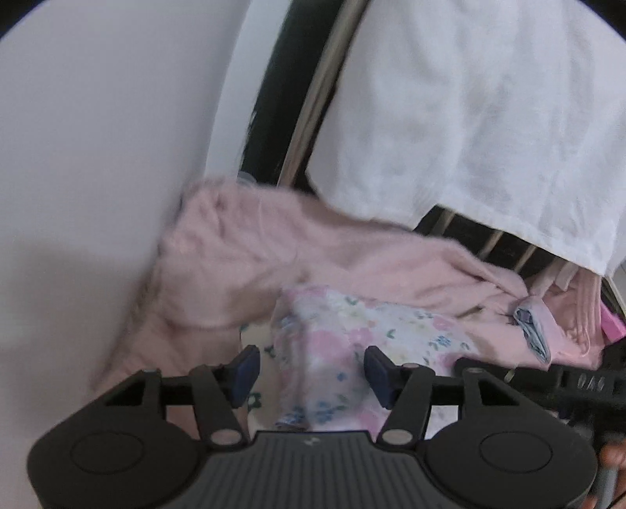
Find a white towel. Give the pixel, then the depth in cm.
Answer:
(489, 117), 26.1 cm

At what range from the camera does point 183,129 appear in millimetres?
248

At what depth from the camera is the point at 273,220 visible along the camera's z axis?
32.5 cm

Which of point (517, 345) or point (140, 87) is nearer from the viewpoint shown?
point (140, 87)

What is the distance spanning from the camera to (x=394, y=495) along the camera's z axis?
0.142ft

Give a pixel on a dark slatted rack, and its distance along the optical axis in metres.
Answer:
(297, 98), 0.322 metres

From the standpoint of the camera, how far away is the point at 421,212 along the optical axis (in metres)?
0.323

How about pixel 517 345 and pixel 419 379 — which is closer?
pixel 419 379

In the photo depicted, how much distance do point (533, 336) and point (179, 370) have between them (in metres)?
0.512

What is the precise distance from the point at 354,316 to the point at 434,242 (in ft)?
0.833

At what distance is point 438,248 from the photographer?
378 millimetres

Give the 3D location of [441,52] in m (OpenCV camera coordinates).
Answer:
(0.124, -0.226, 0.195)

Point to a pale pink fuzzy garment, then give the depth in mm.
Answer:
(250,258), 276 mm

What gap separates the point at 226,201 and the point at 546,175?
1.506ft

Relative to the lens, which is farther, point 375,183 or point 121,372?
point 375,183

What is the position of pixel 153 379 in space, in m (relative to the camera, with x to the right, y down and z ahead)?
(-0.052, 0.031, 0.081)

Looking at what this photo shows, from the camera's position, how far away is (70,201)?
10.2 centimetres

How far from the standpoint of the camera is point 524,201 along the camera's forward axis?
34.4 cm

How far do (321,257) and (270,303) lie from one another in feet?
0.317

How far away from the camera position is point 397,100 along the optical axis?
230mm
